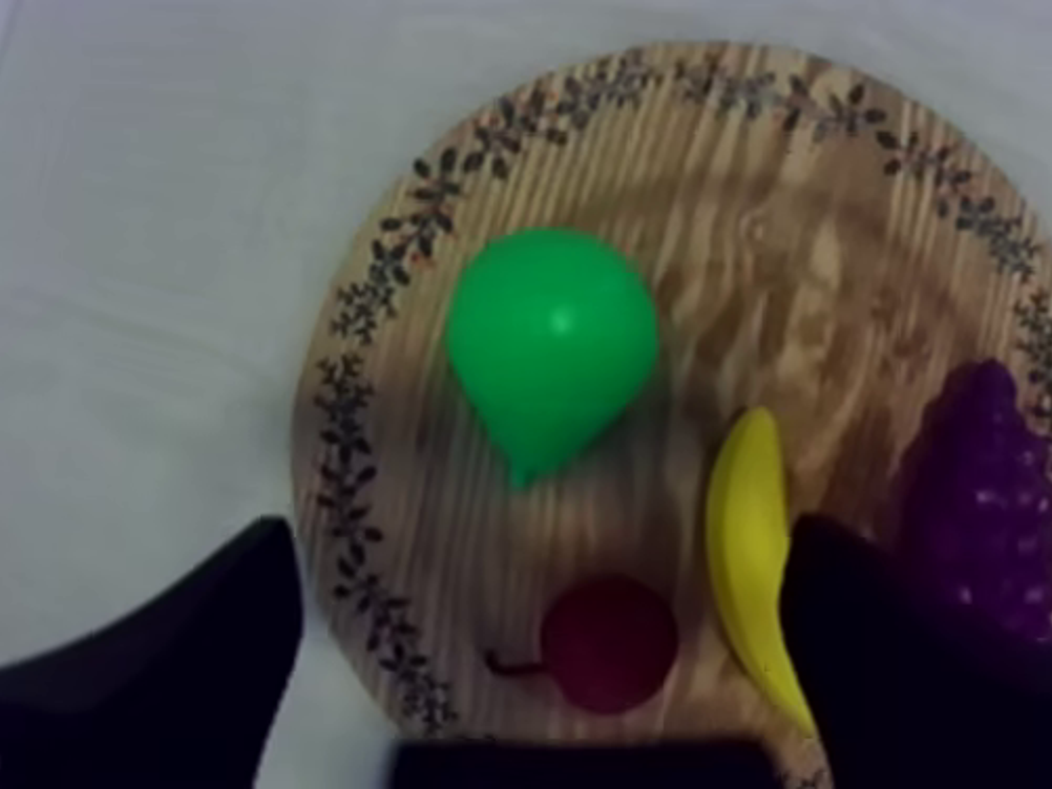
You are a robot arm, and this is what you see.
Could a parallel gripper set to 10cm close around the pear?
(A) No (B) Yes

B

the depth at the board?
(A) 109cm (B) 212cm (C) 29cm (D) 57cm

C

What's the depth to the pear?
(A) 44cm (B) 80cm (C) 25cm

C

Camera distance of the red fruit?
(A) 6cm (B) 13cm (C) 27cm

C

